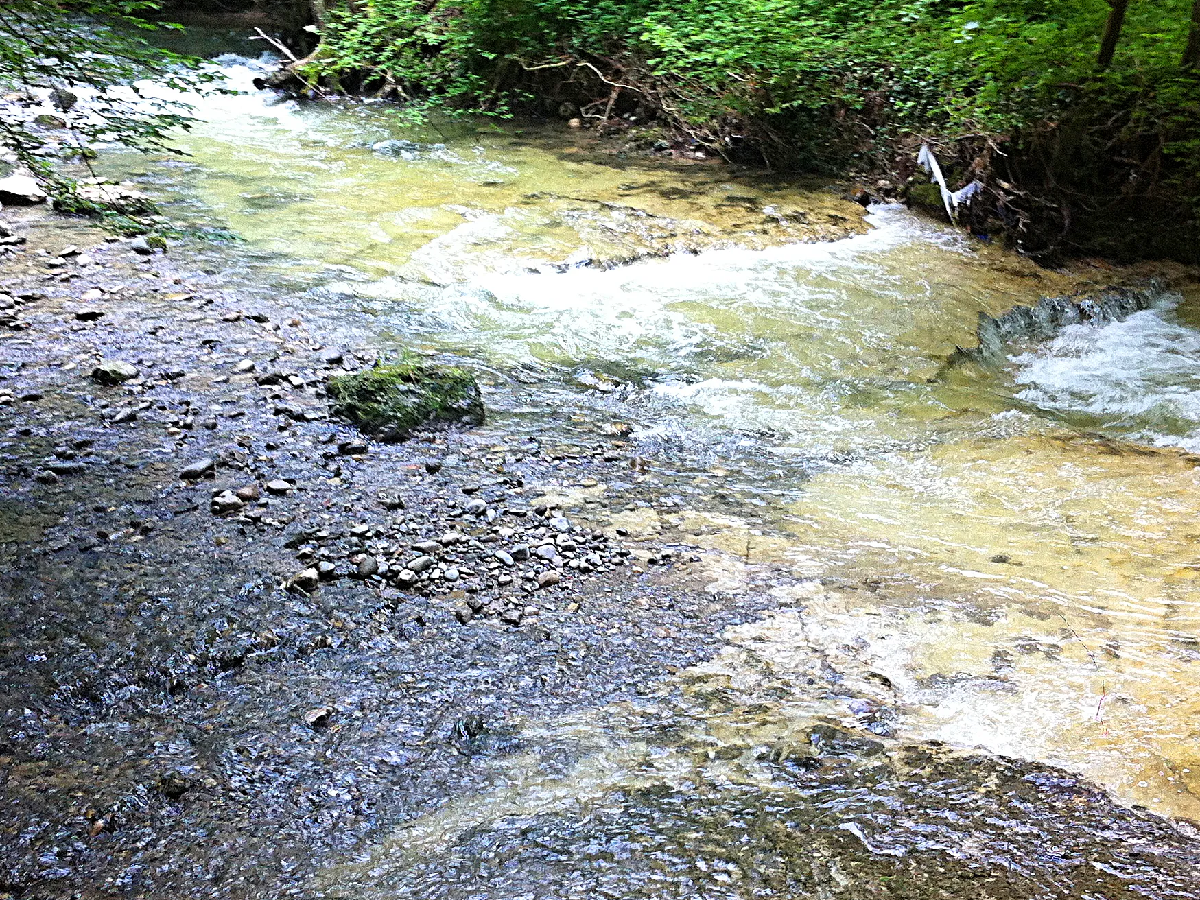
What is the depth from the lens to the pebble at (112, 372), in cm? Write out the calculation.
Opposite edges: (90, 374), (139, 374)
True span parallel to the image plane: about 29.7 cm
Apparent span = 139 - 90 = 49 px
Focal length: about 970 px
Depth = focal length * true span / apparent span = 970 * 29.7 / 49 = 587.9 cm
